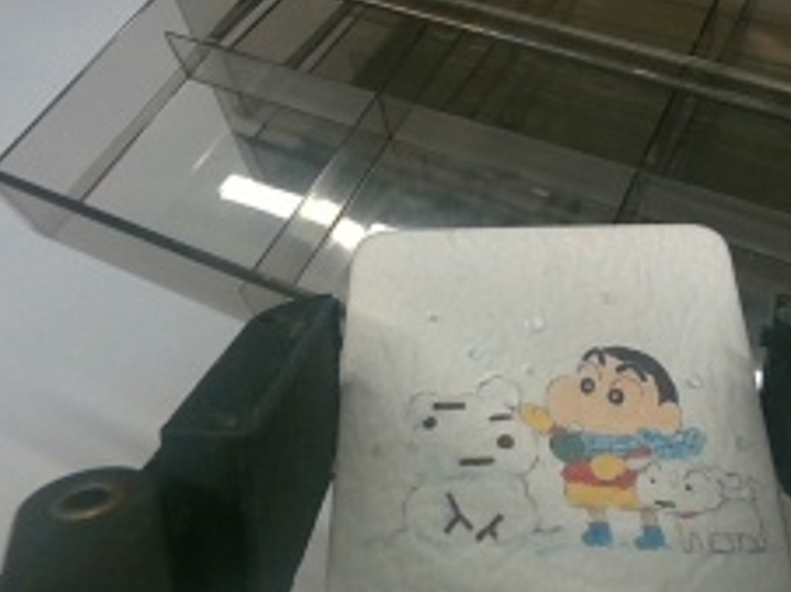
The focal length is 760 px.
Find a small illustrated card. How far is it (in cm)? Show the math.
Location: (558, 502)
Edges: (341, 429), (761, 429)
Apparent size = 761 - 341 = 420 px
True size: about 4.8 cm
Distance = focal length * true size / apparent size = 760 * 4.8 / 420 = 8.7 cm
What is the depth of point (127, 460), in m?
0.240
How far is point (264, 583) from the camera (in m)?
0.069
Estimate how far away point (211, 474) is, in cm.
6.5
